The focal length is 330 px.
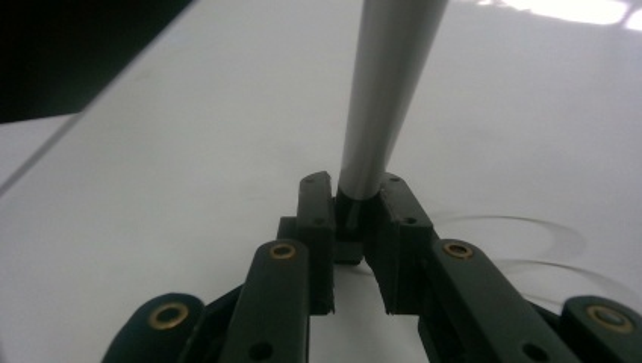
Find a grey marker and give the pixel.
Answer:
[386,83]

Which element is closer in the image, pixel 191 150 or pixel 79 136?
pixel 191 150

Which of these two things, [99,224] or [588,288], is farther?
[99,224]

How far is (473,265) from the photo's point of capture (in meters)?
0.065

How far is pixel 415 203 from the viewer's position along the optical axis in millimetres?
84

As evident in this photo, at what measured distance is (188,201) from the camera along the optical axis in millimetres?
150

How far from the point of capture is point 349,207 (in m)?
0.094

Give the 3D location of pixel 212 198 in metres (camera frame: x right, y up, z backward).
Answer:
(-0.048, -0.008, -0.147)

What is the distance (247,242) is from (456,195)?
0.271 ft

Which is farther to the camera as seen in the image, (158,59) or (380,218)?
(158,59)

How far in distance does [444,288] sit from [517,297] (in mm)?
12

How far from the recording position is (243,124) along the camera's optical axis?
6.36 inches

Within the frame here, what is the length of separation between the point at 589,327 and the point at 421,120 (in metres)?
0.101

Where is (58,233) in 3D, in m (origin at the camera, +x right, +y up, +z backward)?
(-0.134, -0.027, -0.167)

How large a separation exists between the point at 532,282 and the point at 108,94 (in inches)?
9.55

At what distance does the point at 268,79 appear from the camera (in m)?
0.171

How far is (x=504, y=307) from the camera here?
0.177ft

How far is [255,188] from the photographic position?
0.143 meters
